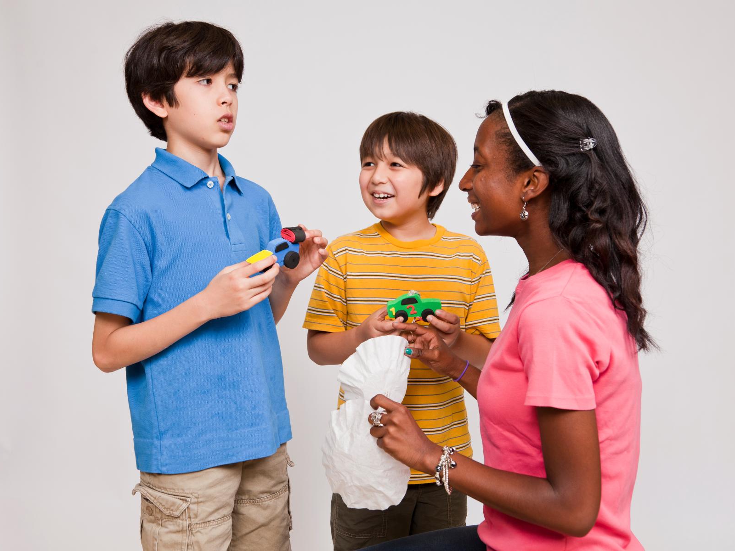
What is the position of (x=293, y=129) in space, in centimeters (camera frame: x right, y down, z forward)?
(-32, -63, 291)

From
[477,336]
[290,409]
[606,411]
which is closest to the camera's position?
[606,411]

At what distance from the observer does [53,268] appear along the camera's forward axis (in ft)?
9.89

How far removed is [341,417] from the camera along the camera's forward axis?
1426mm

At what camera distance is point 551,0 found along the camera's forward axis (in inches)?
119

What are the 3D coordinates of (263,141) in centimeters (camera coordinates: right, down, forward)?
(-45, -58, 289)

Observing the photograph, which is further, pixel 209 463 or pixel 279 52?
pixel 279 52

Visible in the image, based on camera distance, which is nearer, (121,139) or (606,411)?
(606,411)

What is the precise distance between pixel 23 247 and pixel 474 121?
209 cm

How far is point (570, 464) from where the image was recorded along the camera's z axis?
1.13 m

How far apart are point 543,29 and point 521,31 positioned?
103 millimetres

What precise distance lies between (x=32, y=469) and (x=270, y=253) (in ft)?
7.50

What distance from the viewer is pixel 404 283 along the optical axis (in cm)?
193

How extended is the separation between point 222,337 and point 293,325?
1.26 meters

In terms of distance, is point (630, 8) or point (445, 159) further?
point (630, 8)

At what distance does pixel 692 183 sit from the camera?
316 cm

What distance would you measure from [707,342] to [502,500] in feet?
8.01

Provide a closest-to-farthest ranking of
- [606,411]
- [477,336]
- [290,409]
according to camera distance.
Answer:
[606,411] < [477,336] < [290,409]

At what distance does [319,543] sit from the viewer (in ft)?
9.22

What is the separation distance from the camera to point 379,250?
195 centimetres

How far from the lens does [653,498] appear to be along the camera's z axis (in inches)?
123

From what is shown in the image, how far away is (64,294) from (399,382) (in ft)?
6.95

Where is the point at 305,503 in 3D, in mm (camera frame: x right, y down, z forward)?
(-262, 966, 2848)
